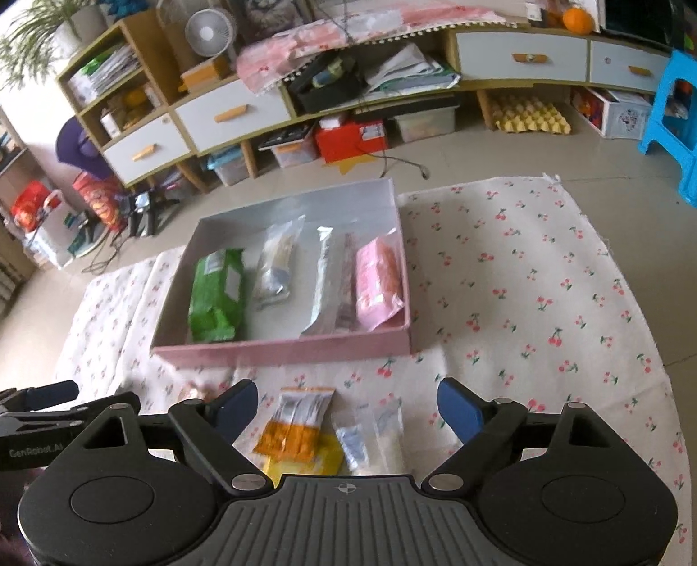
which one closer to camera, point (x=132, y=213) or point (x=581, y=518)? point (x=581, y=518)
How much is the distance from point (x=132, y=213) to point (x=620, y=302)? around 151.3 cm
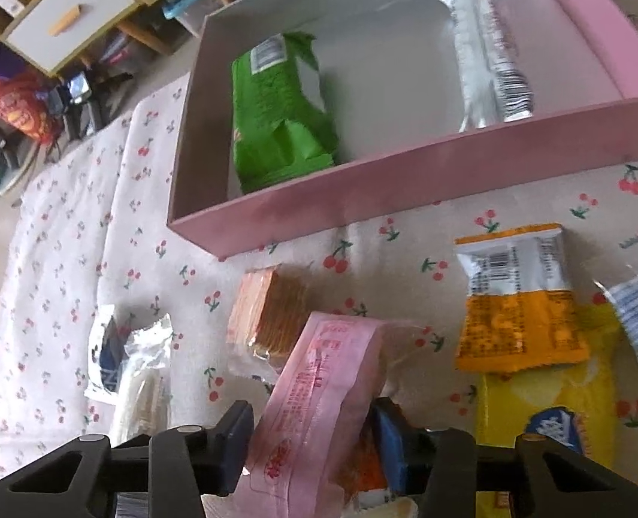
which one closer to camera, point (x=35, y=50) or point (x=436, y=367)? point (x=436, y=367)
How much is the distance from point (x=35, y=50) to point (x=332, y=144)? around 119.3 cm
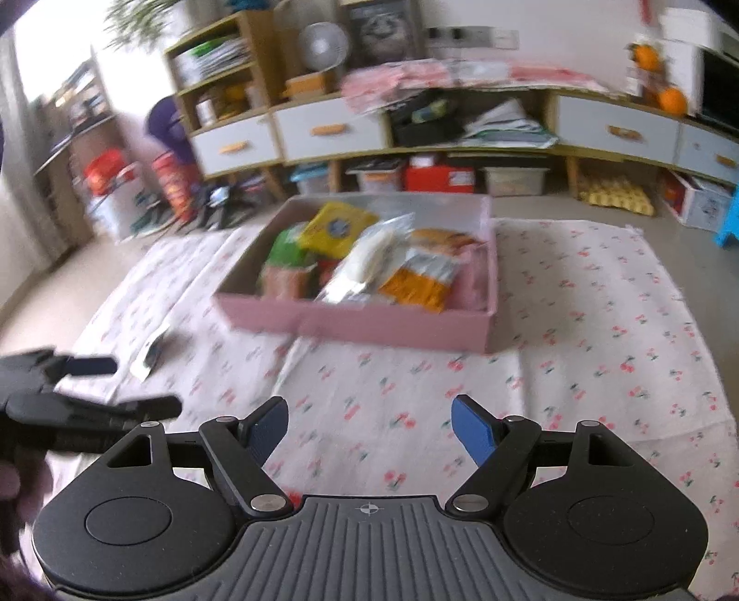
which one closer to camera, point (x=168, y=228) or point (x=391, y=215)? point (x=391, y=215)
How much is the distance from point (x=391, y=215) to point (x=168, y=228)? around 146.2 cm
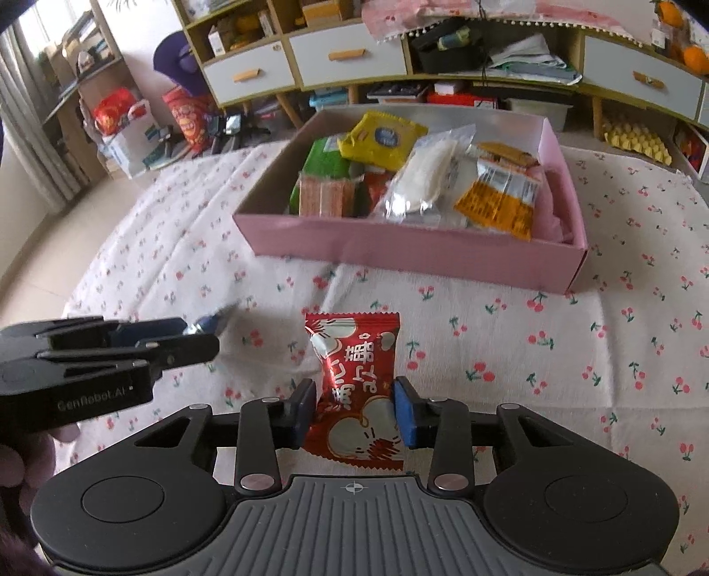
which one closer to camera, point (x=263, y=430) or point (x=298, y=237)? point (x=263, y=430)
How much is the distance from point (x=284, y=321) to point (x=371, y=61)? around 97.7 cm
